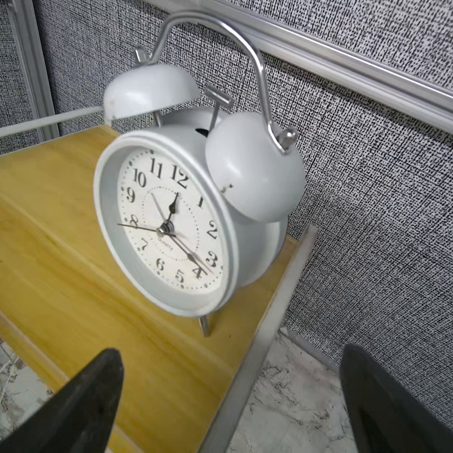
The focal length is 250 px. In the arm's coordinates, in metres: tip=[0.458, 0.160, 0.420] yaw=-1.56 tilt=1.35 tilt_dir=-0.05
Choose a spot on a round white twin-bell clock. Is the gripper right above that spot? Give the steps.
Round white twin-bell clock: pixel (199, 181)
Going straight down, the gripper lands at: (201, 422)
Offset right in the picture ≈ -0.025 m
Offset up in the picture ≈ 0.053 m
Picture right, in the arm's axes = (cos(yaw), sin(yaw)) = (cos(-1.56), sin(-1.56)) = (0.011, -1.000)
Picture up, in the arm's axes = (-sin(yaw), cos(yaw)) = (1.000, 0.011)
Move = offset right × picture right + offset up × picture up = -0.025 × (0.011, -1.000) + 0.053 × (1.000, 0.011) = (0.053, 0.026) m
Goal = tip + move = (0.458, 0.160) + (0.053, 0.026) = (0.511, 0.186) m
Length of the move = √(0.053² + 0.026²) = 0.059 m
Lined up (within 0.02 m)? 0.059 ≥ 0.02, so no
